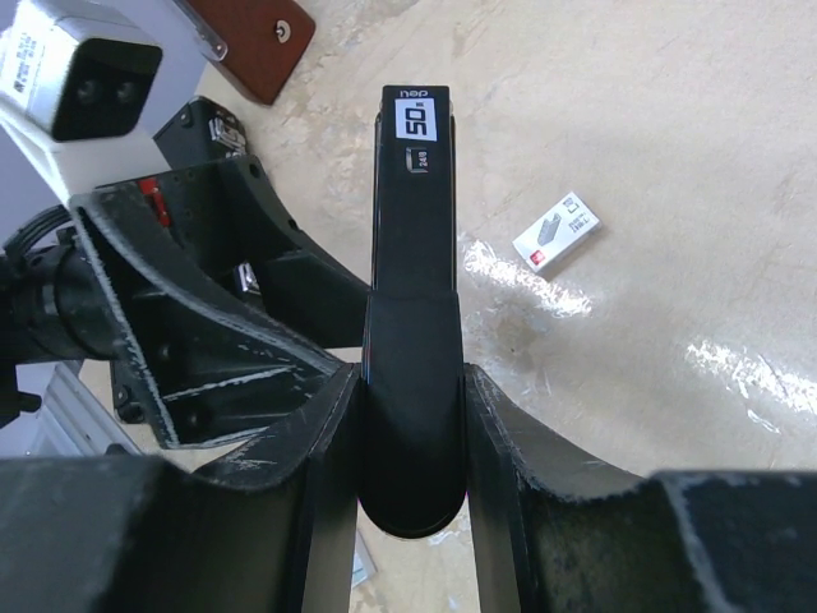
Q1. How wide is the small white box, for grasping purposes?
A1. 3.0 centimeters

Q2. How much does the small white box measure along its longest side?
A2. 5.3 centimeters

Q3. From the camera, how far is the small white box?
A3. 33.7 centimeters

